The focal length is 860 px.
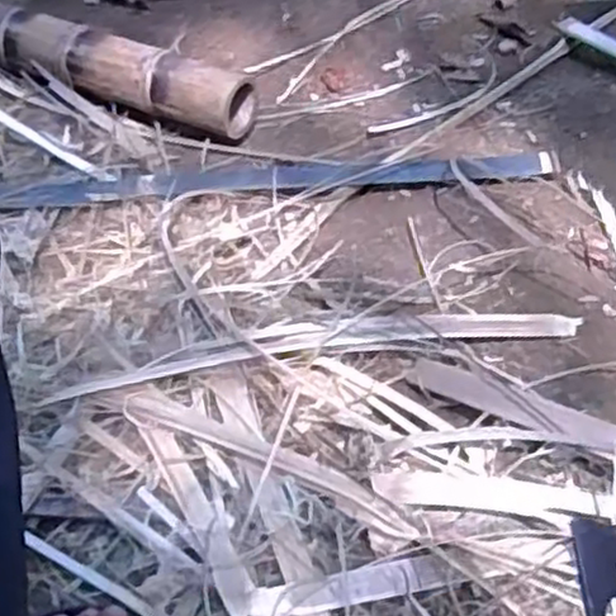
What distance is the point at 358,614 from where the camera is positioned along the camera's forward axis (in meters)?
0.652

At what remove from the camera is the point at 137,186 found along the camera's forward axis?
39.08 inches

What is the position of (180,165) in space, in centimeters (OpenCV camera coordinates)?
(-15.1, -17.2, 105.8)

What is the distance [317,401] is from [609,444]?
25.9 cm

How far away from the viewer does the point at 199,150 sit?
3.547 feet

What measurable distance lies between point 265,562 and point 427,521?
5.18 inches

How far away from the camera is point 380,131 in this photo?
1082 millimetres

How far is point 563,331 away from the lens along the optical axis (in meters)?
0.817

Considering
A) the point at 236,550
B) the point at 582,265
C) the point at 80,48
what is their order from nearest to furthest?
the point at 236,550 → the point at 582,265 → the point at 80,48

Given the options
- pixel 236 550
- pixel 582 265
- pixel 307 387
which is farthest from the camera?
pixel 582 265

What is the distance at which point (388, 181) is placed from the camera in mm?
975

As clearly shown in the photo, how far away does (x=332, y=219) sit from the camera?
963 mm

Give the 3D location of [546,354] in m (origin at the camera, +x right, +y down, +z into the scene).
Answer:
(0.229, 0.044, 0.803)

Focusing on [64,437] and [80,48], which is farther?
[80,48]

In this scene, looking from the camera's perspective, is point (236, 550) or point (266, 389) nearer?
point (236, 550)

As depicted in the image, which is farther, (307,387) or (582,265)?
(582,265)

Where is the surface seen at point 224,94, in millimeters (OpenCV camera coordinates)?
(-95, -251, 1024)

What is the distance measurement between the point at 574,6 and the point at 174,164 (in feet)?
2.186

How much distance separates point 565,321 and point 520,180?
212 mm

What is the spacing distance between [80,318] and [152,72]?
35.1 cm

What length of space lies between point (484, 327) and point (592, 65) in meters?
0.563

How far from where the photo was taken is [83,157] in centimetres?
105.3

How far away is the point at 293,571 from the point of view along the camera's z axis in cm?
67.0
